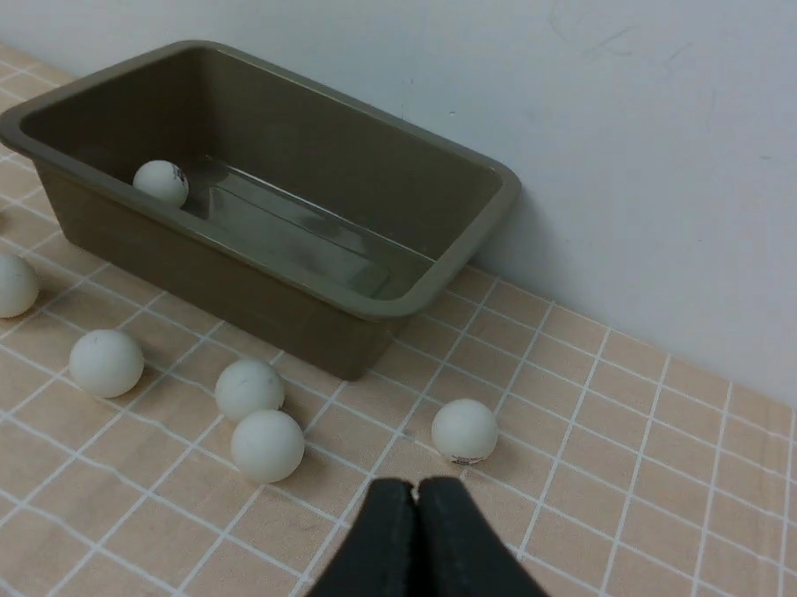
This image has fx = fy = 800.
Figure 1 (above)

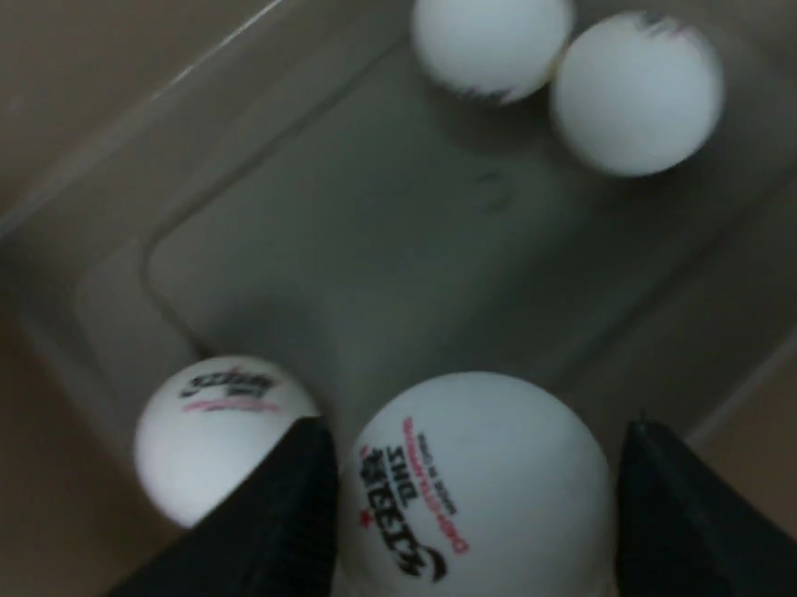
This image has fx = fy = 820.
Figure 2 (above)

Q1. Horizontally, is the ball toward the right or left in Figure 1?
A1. Left

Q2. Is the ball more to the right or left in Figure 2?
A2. Right

